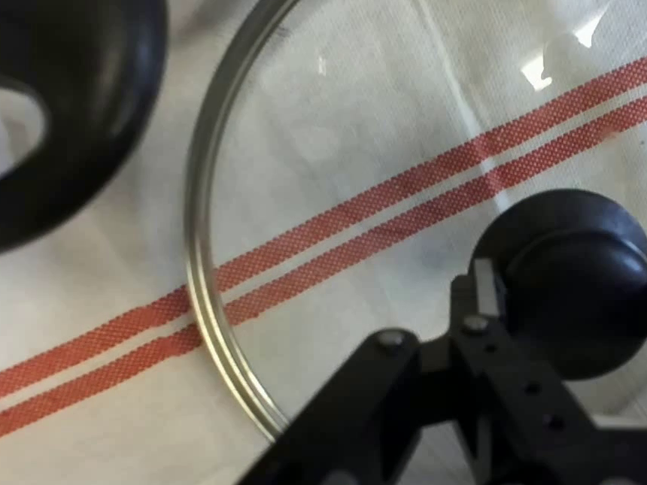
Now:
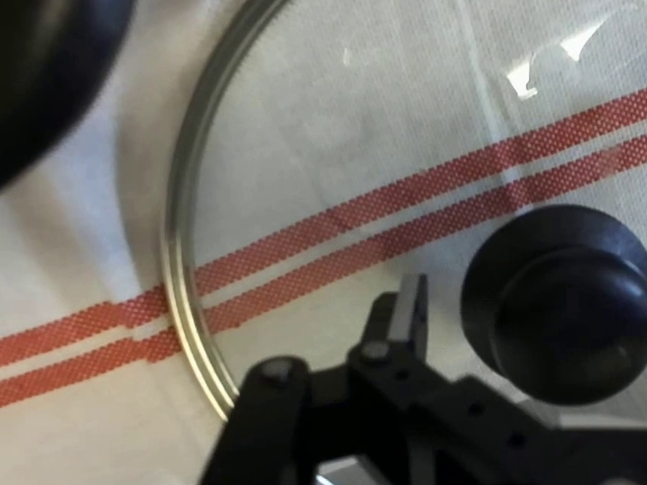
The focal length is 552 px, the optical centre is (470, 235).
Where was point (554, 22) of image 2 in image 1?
[512, 32]
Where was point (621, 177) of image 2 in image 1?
[577, 159]
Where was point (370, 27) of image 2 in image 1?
[357, 48]
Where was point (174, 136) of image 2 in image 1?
[191, 153]
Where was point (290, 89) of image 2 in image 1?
[291, 105]
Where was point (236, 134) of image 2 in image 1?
[246, 147]
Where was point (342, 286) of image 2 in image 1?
[348, 274]
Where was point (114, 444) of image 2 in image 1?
[148, 440]
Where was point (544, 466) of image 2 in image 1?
on the gripper
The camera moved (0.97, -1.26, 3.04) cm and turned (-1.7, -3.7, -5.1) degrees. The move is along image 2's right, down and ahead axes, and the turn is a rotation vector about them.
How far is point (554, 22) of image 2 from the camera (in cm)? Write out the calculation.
In image 1: (512, 32)
Lens distortion: small
Without the rotation = (512, 32) rotated by (1.7, 3.7, 5.1) degrees = (568, 18)
Disparity in x = 568 - 554 = 14 px
Pixels from centre = 568 - 470 = 98 px
Depth = (focal length × move right - pixels from centre × move ahead) / disparity = (552 × 0.97 - 98 × 3.04) / 14 = (535.44 - 297.92) / 14 = 237.52 / 14 = 17.0 cm
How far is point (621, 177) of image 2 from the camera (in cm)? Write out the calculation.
In image 1: (577, 159)
Lens distortion: small
Without the rotation = (577, 159) rotated by (1.7, 3.7, 5.1) degrees = (622, 153)
Disparity in y = 153 - 177 = -24 px
Pixels from centre = 153 - 235 = -82 px
Depth = (focal length × move down - pixels from centre × move ahead) / disparity = (552 × (-1.26) - (-82) × 3.04) / (-24) = (-695.52 - (-249.28)) / (-24) = -446.24 / (-24) = 18.6 cm
